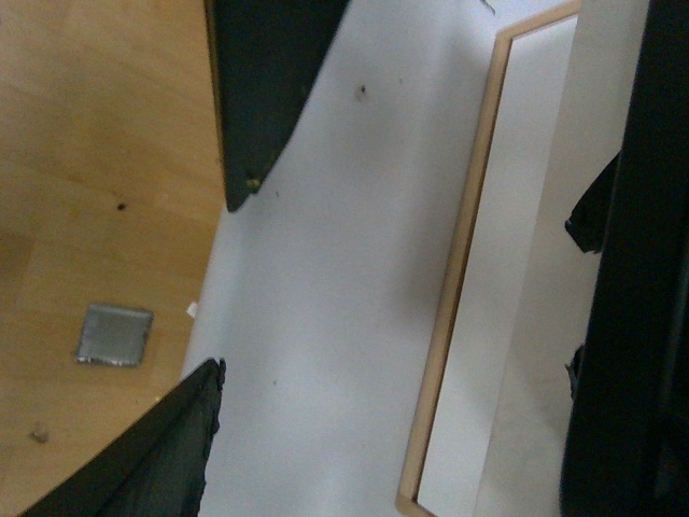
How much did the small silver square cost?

I can't tell its price from the photo.

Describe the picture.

A tilted close-up shows a light wooden surface with a small silvery square on it, a white area beside it with a thin wood-coloured frame, and dark gripper-like parts at the edges.

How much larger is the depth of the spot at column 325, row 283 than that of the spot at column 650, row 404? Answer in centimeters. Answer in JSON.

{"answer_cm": 17.7}

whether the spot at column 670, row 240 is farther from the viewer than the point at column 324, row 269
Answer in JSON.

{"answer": false}

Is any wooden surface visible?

Yes, on the left.

